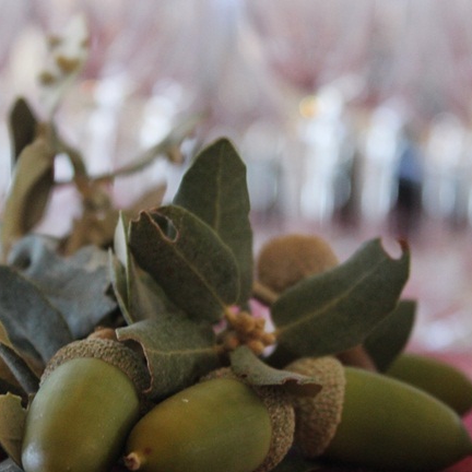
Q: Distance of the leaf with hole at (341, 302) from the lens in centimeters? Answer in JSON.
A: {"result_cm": 29.5}
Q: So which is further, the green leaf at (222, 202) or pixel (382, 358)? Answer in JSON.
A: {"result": "pixel (382, 358)"}
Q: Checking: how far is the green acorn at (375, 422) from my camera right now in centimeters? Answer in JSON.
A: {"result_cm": 30.2}
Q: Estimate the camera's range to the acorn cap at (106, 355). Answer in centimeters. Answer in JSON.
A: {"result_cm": 27.1}
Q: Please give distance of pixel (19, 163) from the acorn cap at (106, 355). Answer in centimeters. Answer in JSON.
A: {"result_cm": 8.2}
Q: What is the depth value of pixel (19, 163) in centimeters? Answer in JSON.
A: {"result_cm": 33.9}
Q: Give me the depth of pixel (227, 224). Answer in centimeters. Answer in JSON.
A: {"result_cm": 29.5}
